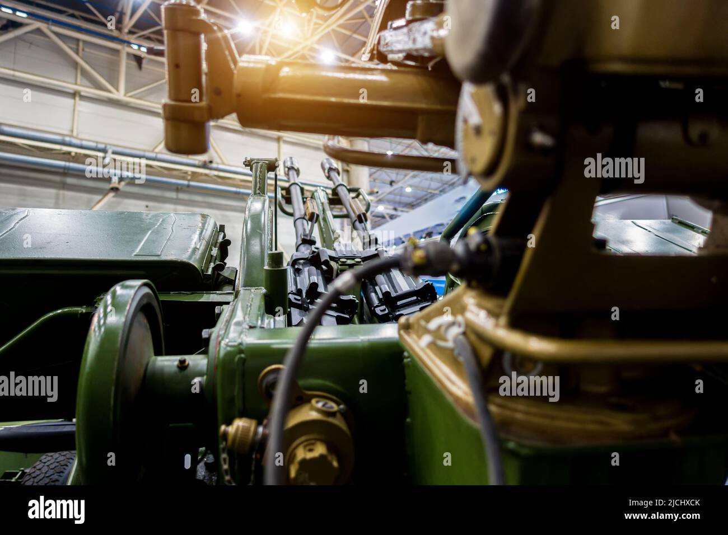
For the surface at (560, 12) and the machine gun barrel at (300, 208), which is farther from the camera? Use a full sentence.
Comparing how far the surface at (560, 12) and the machine gun barrel at (300, 208) are from the camera, the farther is the machine gun barrel at (300, 208).

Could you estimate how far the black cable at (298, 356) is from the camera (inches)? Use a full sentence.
The depth at the black cable at (298, 356) is 16.8 inches.

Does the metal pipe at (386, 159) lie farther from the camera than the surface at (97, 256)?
No.

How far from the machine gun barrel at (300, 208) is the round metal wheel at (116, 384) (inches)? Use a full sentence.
The vector from the round metal wheel at (116, 384) to the machine gun barrel at (300, 208) has a length of 48.2 inches.

